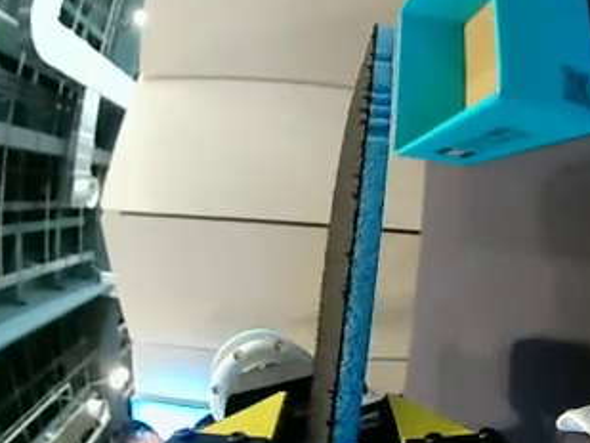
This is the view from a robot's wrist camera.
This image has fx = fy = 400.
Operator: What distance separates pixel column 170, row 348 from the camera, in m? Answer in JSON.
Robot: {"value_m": 1.987}
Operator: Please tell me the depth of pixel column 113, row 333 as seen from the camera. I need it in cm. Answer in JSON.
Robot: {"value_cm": 699.7}
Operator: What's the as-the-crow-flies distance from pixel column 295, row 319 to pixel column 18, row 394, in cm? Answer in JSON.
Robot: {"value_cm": 600.2}
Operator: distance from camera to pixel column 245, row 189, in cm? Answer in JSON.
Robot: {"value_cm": 166.3}
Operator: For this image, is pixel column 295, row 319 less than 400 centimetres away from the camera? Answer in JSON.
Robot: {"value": true}
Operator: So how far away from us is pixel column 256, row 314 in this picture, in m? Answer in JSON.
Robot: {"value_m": 1.835}
